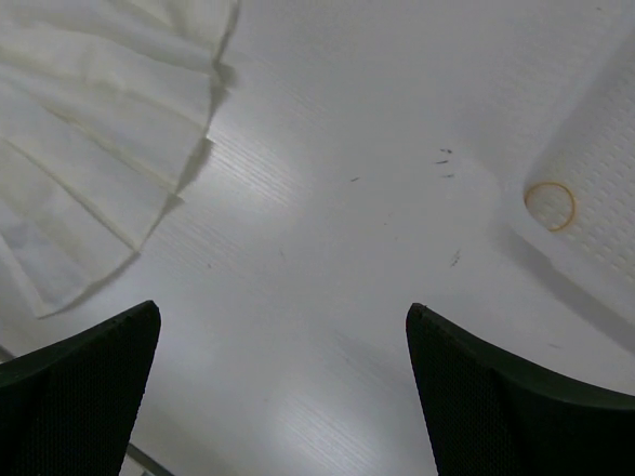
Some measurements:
Prompt: How far forward of the tool tip is the white perforated plastic basket at (583, 148), along the tool axis? In millimetres, please.
Response: 231 millimetres

Prompt: How far forward of the tool tip is the fabric at (78, 100), along the tool axis? In millimetres, please.
Response: 305 millimetres

Prompt: How far do I need to slide sideways to line up with the white perforated plastic basket at (583, 148)? In millimetres, please.
Response: 255 millimetres to the right

Prompt: sideways move needed to align with the fabric at (78, 100)? In millimetres, please.
Response: 215 millimetres to the left

